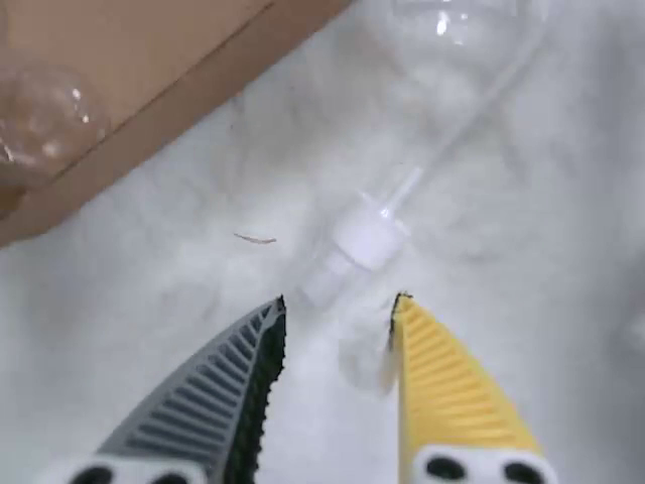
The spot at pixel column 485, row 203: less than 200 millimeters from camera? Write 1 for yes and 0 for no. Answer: 1
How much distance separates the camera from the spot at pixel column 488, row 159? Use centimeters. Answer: 15.5 centimeters
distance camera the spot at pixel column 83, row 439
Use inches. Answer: 7.8 inches
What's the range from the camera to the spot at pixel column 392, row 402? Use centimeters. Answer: 17.8 centimeters
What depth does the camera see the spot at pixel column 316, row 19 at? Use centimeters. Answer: 14.9 centimeters
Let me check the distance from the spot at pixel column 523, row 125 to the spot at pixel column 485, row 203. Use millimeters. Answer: 28 millimeters
